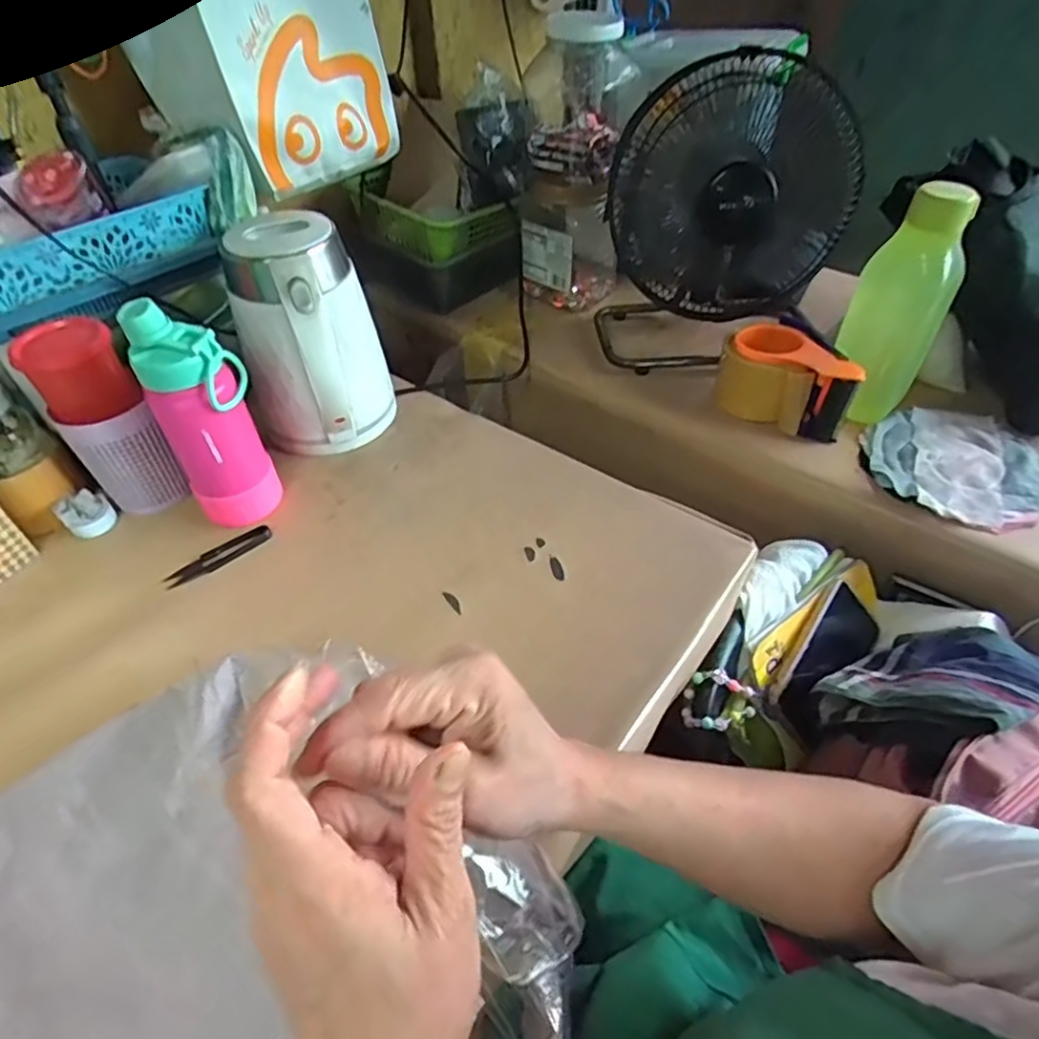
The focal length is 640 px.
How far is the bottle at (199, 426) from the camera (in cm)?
57.0
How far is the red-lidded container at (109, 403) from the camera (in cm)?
59.9
